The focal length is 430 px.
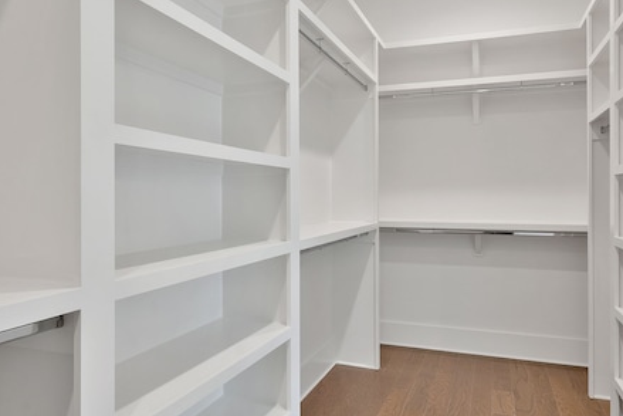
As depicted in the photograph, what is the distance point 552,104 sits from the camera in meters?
2.78

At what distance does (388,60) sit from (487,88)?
77cm

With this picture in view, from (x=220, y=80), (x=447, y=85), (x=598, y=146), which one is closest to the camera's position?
(x=220, y=80)

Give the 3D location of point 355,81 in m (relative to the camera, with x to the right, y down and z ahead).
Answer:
(0.28, -0.78, 2.65)

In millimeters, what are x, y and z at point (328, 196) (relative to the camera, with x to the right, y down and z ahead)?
(120, -79, 2913)

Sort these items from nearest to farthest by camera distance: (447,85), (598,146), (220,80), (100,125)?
(100,125)
(220,80)
(598,146)
(447,85)

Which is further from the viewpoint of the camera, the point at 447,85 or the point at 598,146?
the point at 447,85

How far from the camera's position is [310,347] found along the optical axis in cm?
264

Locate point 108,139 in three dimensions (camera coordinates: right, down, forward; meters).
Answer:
(-0.40, -0.14, 0.88)

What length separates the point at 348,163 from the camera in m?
2.89

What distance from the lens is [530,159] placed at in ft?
9.36

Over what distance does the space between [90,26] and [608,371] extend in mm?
2755

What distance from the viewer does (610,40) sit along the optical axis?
1.82 meters

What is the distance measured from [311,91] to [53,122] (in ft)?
6.55

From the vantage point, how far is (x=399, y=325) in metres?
3.20

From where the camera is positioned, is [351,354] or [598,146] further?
[351,354]

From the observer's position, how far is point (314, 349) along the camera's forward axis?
2.68 metres

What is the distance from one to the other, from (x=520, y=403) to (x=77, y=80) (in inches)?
97.9

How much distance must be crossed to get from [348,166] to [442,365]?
1.44m

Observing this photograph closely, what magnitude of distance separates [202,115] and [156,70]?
0.26m

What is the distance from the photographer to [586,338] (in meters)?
2.75

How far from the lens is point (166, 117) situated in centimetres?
159
